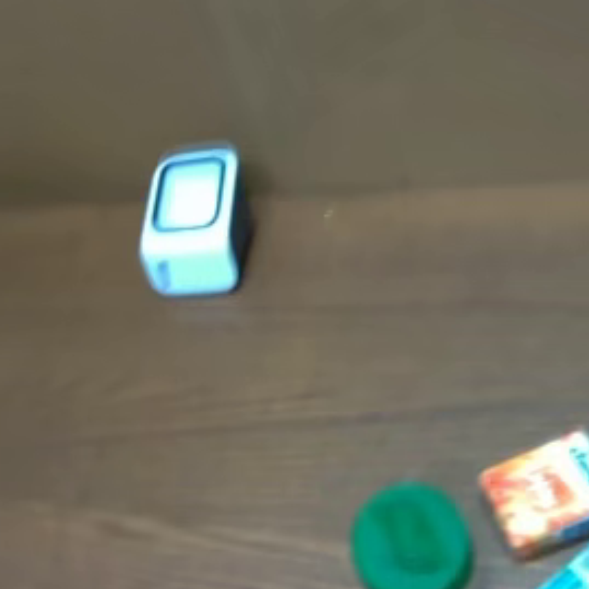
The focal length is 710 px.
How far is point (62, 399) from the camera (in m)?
0.642
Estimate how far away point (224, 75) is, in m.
0.702
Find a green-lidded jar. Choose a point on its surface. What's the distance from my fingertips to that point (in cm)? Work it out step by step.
Where the fingertips would meet: pixel (307, 503), depth ≈ 9.5 cm
Green-lidded jar: pixel (410, 537), depth ≈ 38.4 cm
Ahead = object depth - fingertip depth = 38.4 - 9.5 = 28.9 cm
Right of the fingertips ≈ 5.6 cm
Down from the fingertips ≈ 12.6 cm
Total distance = sqrt(ahead^2 + right^2 + down^2) = sqrt(28.9^2 + 5.6^2 + 12.6^2) = 32.0 cm
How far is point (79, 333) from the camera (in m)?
0.701
